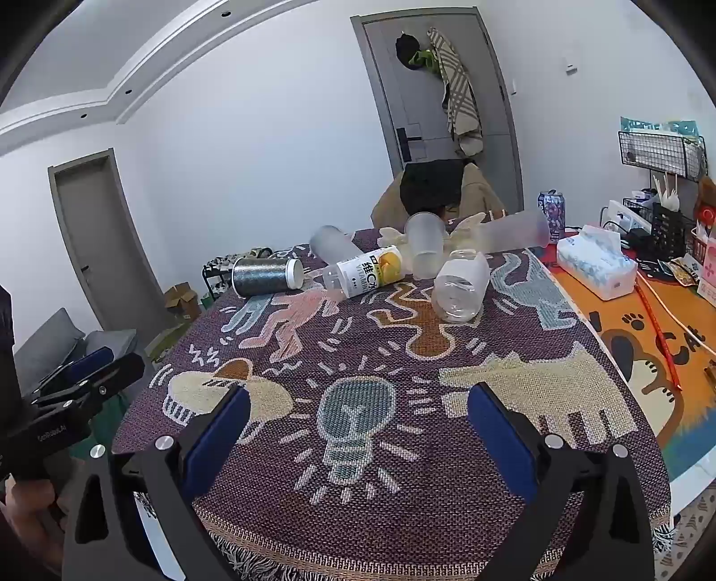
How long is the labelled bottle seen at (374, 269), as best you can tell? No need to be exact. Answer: Estimated 13 centimeters.
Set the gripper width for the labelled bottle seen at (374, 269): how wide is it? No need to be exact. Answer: Roughly 6 centimeters.
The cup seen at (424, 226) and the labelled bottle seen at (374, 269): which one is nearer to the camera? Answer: That would be the labelled bottle.
